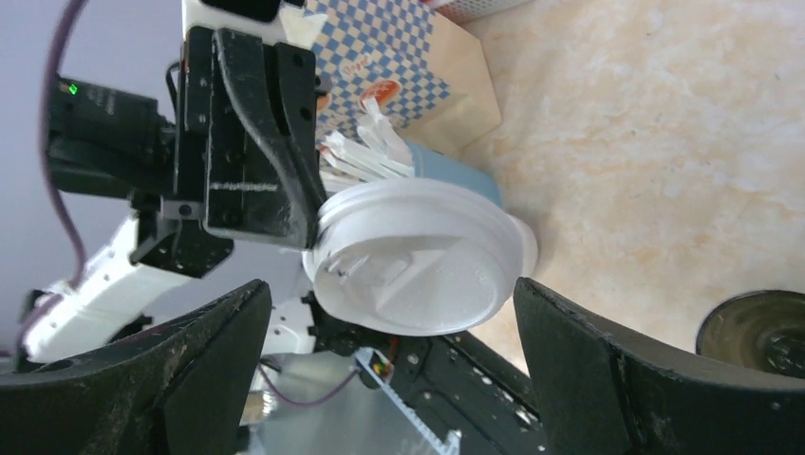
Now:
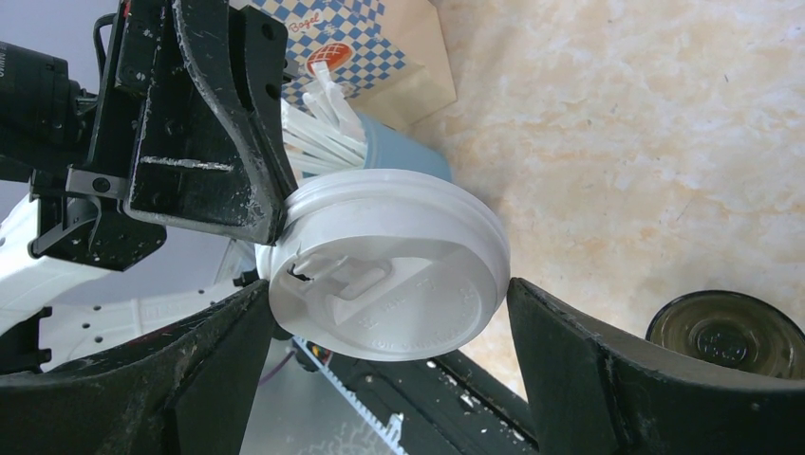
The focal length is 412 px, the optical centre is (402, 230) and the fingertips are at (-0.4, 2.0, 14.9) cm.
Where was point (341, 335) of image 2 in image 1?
[381, 317]
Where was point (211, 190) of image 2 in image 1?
[264, 206]
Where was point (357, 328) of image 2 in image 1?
[393, 310]
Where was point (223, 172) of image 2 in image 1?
[270, 192]
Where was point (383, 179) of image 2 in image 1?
[398, 187]
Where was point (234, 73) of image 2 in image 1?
[272, 104]
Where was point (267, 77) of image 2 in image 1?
[300, 101]
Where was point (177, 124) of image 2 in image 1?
[234, 154]
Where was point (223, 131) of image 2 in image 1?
[266, 158]
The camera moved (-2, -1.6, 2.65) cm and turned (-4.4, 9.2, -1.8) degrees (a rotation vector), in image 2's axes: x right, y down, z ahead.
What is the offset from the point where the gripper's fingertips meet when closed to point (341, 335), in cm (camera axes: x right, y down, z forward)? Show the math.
In image 1: (381, 317)
Lens distortion: small
Without the rotation = (381, 317) rotated by (4.4, -9.2, 1.8) degrees = (312, 284)
Disparity in y = 284 - 335 = -51 px
Pixels from centre = 284 - 230 = 54 px
Depth = (focal length * move down - pixels from centre * move ahead) / disparity = (412 * (-1.6) - 54 * 2.65) / (-51) = (-659.2 - 143.1) / (-51) = -802.3 / (-51) = 15.7 cm
Right of the camera = (x - centre x) * depth / focal length = (341 - 402) * 15.7 / 412 = -2.3 cm
Down from the camera = (y - centre y) * depth / focal length = (335 - 230) * 15.7 / 412 = 4.0 cm
From the fingertips = (right, down, depth) - fingertips = (-2.3, 4.0, 15.7) - (-0.4, 2.0, 14.9) = (-1.9, 2.0, 0.8) cm
Would the fingertips close on that exact spot? no
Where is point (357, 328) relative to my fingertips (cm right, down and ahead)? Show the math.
In image 1: (393, 310)
Lens distortion: small
Without the rotation = (393, 310) rotated by (4.4, -9.2, 1.8) degrees = (324, 277)
Disparity in y = 277 - 328 = -51 px
Pixels from centre = 277 - 230 = 47 px
Depth = (focal length * move down - pixels from centre * move ahead) / disparity = (412 * (-1.6) - 47 * 2.65) / (-51) = (-659.2 - 124.55) / (-51) = -783.75 / (-51) = 15.4 cm
Right of the camera = (x - centre x) * depth / focal length = (357 - 402) * 15.4 / 412 = -1.7 cm
Down from the camera = (y - centre y) * depth / focal length = (328 - 230) * 15.4 / 412 = 3.7 cm
From the fingertips = (right, down, depth) - fingertips = (-1.7, 3.7, 15.4) - (-0.4, 2.0, 14.9) = (-1.3, 1.7, 0.5) cm
Would the fingertips close on that exact spot? maybe
